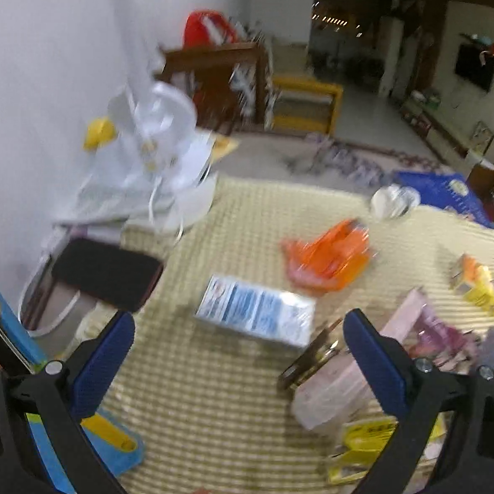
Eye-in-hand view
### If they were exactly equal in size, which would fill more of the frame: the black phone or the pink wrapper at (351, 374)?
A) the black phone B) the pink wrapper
B) the pink wrapper

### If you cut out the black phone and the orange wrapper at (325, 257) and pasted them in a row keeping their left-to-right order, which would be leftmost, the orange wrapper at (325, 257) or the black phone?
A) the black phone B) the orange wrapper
A) the black phone

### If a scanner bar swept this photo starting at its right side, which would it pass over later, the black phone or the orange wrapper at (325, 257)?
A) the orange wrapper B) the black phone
B) the black phone

